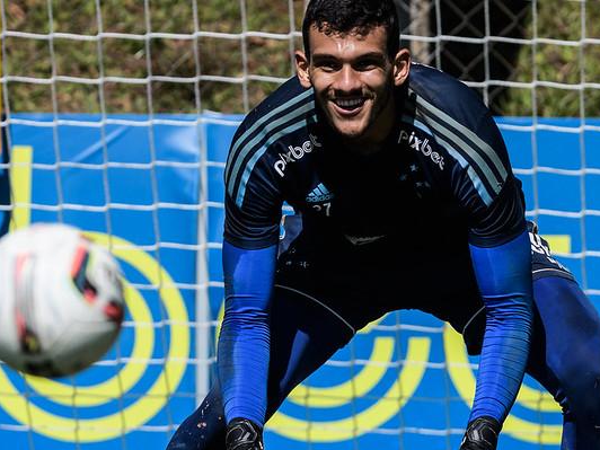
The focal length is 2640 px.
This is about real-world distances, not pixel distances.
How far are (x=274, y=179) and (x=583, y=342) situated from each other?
92cm

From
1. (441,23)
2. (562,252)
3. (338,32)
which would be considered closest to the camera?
(338,32)

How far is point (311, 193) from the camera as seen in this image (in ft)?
22.9

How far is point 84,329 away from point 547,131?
4.14 meters

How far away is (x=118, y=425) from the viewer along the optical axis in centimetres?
1042

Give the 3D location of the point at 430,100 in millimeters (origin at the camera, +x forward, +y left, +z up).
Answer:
(6684, -329, 313)

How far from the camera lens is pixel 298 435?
10305 millimetres

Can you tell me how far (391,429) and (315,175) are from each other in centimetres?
354

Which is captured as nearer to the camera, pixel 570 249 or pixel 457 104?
pixel 457 104

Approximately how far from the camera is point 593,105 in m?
12.7

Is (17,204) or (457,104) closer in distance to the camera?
(457,104)

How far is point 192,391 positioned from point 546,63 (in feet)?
10.9

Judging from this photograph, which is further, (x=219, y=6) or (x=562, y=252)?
(x=219, y=6)

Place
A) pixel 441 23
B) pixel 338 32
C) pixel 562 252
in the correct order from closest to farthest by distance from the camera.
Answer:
pixel 338 32 < pixel 562 252 < pixel 441 23

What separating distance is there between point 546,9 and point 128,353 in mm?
3489

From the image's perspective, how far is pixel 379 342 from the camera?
10325 mm

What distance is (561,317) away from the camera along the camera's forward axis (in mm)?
7056

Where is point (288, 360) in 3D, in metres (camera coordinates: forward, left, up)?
(7.34, 0.03, -0.38)

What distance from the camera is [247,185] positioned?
6843 millimetres

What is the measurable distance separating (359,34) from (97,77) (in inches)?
265

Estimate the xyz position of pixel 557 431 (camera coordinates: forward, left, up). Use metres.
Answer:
(10.26, -1.00, -0.80)

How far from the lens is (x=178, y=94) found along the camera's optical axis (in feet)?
42.2

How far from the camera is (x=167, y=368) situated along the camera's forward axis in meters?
10.4
